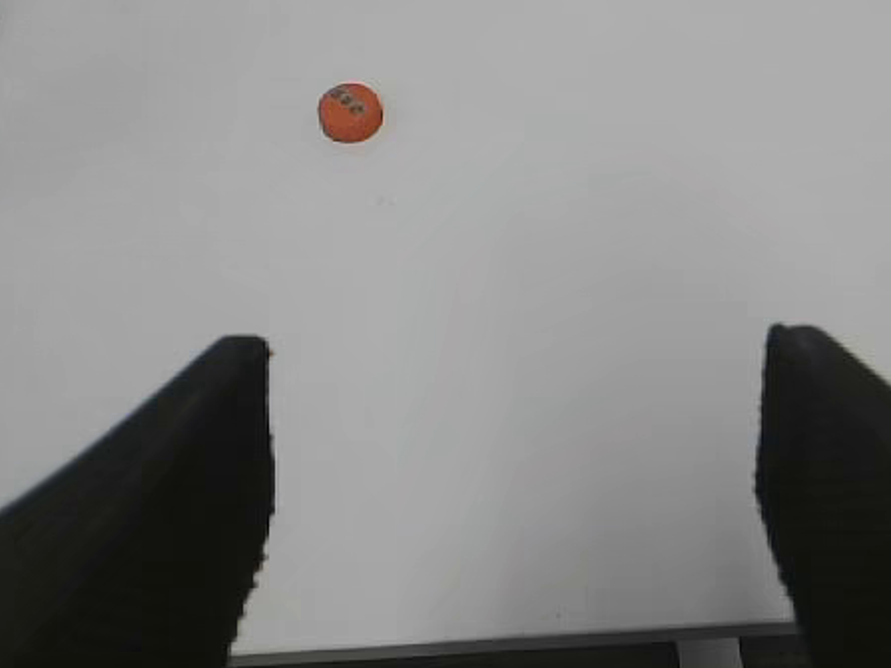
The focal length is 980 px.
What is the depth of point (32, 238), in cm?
44.4
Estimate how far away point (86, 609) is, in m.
0.072
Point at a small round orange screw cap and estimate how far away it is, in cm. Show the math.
Location: (349, 106)
Edge pixels: (319, 113), (381, 113)
Size in pixels = 381 − 319 = 62 px
True size ≈ 2.9 cm
Distance from the camera = focal length × true size / size in pixels = 980 × 2.9 / 62 = 45.8 cm
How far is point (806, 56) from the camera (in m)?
0.486
